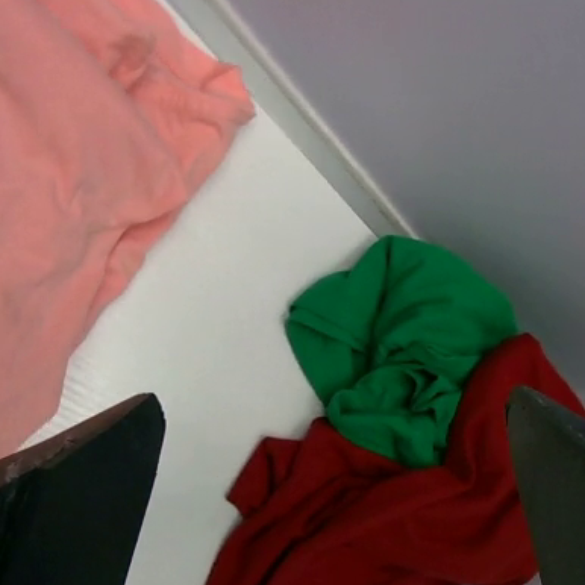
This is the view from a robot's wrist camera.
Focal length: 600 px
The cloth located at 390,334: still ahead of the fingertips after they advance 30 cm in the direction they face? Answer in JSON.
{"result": false}
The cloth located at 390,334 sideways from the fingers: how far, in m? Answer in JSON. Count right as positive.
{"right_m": 0.03}
